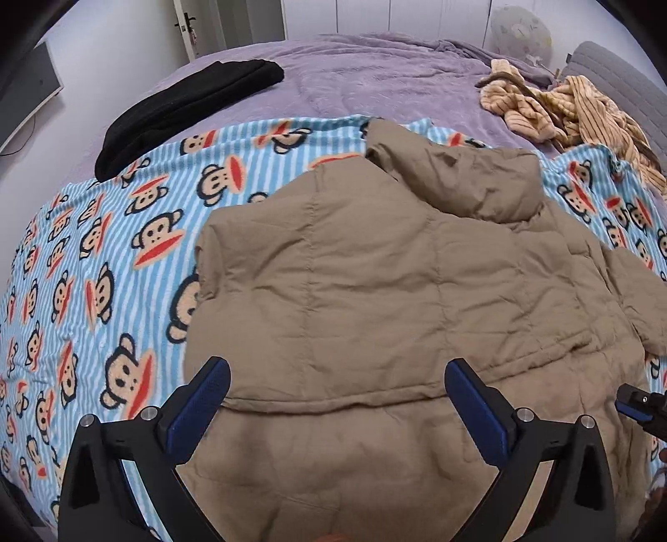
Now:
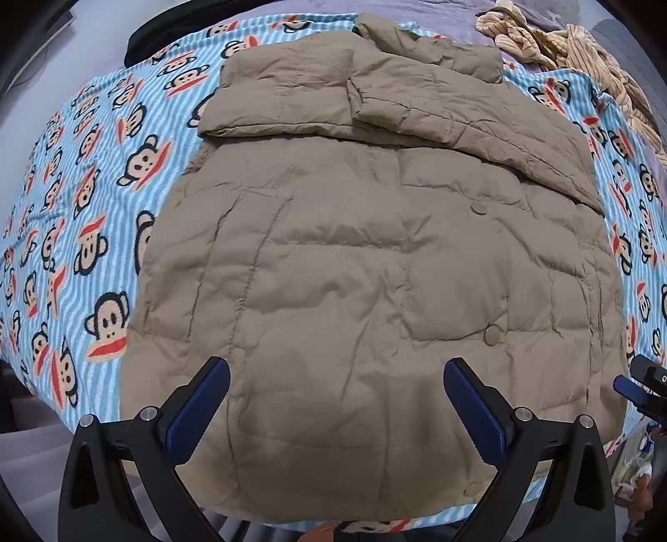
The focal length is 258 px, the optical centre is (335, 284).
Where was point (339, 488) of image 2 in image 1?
out of view
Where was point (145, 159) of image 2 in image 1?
[126, 370]
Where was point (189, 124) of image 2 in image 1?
[169, 334]
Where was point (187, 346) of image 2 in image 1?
out of view
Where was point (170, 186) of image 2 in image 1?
hidden
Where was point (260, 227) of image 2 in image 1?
out of view
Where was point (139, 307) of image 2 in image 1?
out of view
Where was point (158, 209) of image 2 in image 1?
hidden
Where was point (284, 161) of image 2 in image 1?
[317, 454]
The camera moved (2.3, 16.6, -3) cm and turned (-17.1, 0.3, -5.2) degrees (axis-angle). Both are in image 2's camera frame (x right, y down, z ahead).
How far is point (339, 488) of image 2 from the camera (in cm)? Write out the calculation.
Match in image 1: out of view, so can't triangulate
Estimated depth ≈ 12.9 cm
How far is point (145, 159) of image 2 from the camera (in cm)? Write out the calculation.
Match in image 1: (126, 370)
Lens distortion: too large to triangulate
Estimated depth ≈ 22.2 cm
